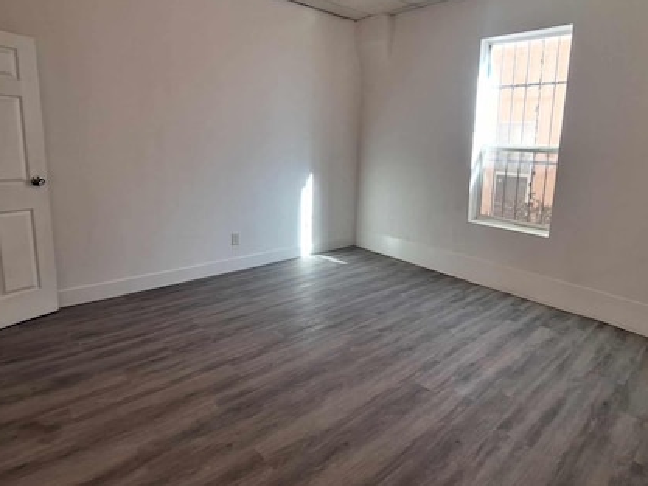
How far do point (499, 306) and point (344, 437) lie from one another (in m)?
1.97

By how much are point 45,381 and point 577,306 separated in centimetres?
361

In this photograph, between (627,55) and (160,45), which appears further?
(160,45)

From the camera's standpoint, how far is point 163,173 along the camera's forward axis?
372cm

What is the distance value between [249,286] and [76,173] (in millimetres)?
1617

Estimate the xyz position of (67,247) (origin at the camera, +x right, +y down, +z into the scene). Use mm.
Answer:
(-1919, 3, 3411)

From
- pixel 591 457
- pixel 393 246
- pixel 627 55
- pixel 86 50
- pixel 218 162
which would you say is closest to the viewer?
pixel 591 457

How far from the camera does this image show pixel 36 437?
2.07 meters

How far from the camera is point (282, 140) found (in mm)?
4330

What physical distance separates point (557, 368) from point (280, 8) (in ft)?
13.1

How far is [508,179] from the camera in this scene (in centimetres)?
365

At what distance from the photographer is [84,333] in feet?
10.0

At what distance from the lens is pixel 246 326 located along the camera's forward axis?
3079 mm

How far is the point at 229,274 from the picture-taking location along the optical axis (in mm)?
4236

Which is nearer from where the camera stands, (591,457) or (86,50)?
(591,457)

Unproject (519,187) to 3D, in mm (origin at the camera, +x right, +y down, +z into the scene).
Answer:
(1869, -540, 3567)

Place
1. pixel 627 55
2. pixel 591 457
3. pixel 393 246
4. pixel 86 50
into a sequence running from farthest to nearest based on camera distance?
pixel 393 246 → pixel 86 50 → pixel 627 55 → pixel 591 457

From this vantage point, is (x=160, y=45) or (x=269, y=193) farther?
(x=269, y=193)

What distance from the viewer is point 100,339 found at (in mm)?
2963

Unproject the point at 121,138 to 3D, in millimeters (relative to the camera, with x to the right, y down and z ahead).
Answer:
(-1598, -871, 3461)

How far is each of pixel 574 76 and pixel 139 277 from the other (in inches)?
157

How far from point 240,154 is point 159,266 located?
1.27 meters

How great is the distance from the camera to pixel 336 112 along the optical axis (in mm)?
4686
